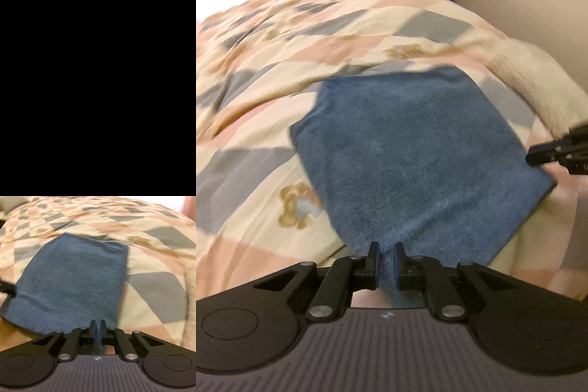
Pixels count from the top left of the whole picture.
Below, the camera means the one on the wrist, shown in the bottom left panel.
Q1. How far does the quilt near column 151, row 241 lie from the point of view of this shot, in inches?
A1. 12.8 in

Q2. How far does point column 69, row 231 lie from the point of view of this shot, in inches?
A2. 15.8 in

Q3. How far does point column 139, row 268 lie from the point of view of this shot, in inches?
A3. 9.6 in

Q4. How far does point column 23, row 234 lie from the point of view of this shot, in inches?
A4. 18.6 in

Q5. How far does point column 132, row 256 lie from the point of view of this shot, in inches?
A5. 10.6 in

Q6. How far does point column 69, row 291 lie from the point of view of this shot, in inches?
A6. 6.5 in

